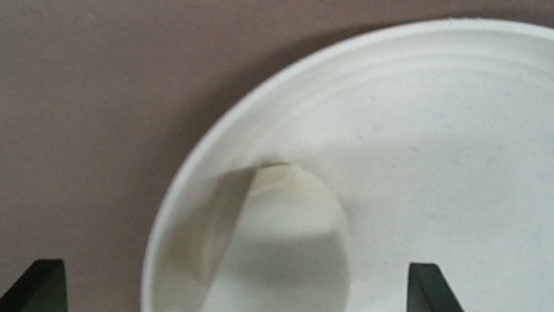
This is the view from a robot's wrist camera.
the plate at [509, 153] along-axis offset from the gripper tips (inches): 1.5
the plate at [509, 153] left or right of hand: right
